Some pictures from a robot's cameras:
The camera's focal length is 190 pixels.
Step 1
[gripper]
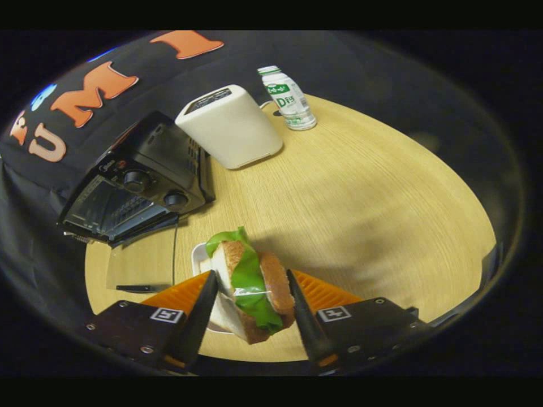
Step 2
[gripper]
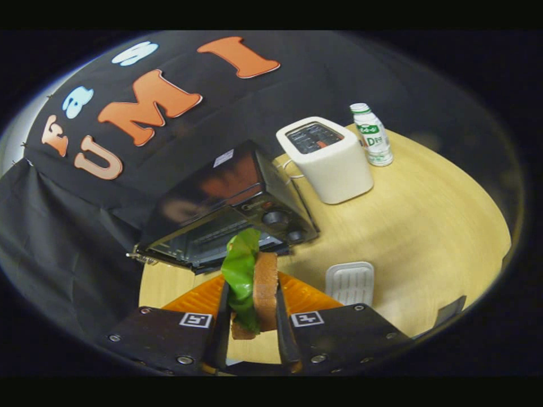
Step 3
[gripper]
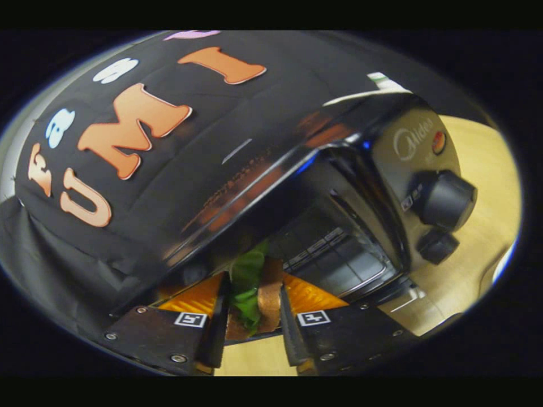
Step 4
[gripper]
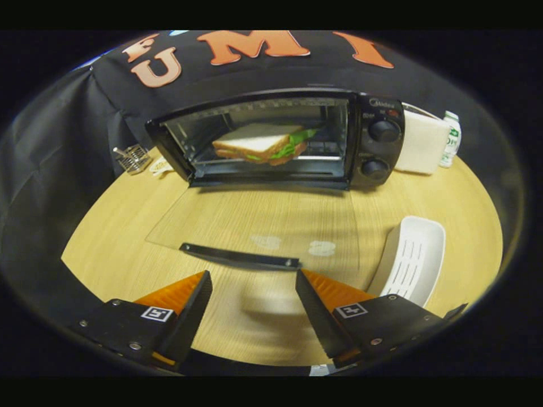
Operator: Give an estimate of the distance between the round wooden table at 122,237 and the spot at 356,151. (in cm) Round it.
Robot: 48 centimeters
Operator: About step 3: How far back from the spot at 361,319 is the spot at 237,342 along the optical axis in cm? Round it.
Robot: 12 centimeters
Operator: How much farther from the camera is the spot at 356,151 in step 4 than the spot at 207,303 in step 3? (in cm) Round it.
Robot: 13 centimeters
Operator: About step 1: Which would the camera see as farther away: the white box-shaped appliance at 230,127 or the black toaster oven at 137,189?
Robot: the white box-shaped appliance
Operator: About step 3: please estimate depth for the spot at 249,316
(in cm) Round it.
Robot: 9 centimeters
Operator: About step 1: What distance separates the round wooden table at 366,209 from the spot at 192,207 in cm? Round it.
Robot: 25 centimeters
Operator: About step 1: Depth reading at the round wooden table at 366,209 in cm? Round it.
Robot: 22 centimeters
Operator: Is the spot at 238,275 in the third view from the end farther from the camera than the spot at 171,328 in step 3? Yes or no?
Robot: yes
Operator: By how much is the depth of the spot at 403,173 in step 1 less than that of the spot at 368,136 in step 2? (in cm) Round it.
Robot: 8 centimeters
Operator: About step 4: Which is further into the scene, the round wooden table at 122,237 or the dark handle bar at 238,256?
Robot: the round wooden table
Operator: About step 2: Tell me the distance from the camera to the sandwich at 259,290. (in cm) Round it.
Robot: 10 centimeters
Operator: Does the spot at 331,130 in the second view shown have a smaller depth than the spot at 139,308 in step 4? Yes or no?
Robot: no
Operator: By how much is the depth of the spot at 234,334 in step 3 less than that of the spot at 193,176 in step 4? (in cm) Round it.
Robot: 26 centimeters
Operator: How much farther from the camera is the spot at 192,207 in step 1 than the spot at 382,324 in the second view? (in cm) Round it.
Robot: 22 centimeters
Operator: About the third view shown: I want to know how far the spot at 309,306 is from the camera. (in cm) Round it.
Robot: 8 centimeters
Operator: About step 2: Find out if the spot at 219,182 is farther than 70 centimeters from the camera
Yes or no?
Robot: no
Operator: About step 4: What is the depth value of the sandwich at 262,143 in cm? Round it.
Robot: 25 centimeters
